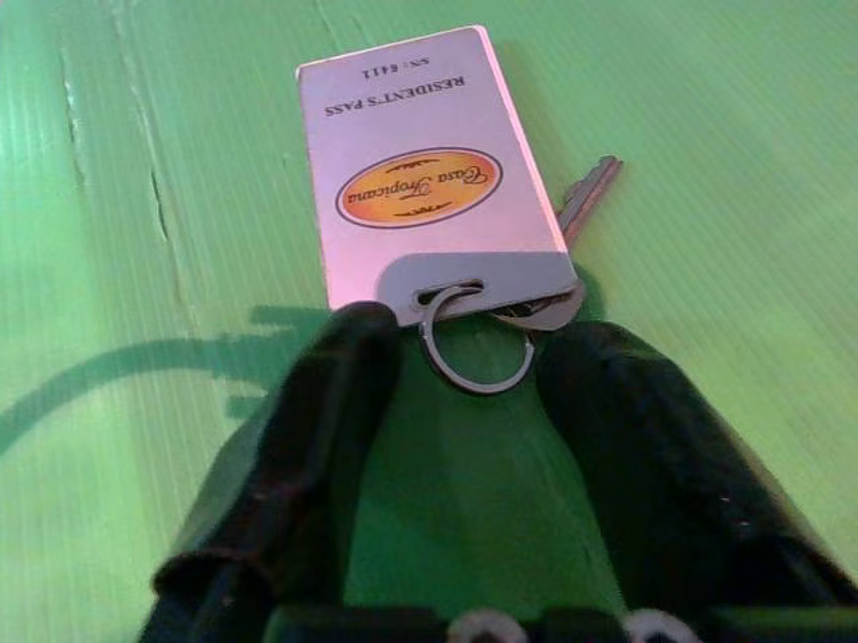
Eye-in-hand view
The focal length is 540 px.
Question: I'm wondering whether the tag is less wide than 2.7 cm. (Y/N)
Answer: N.

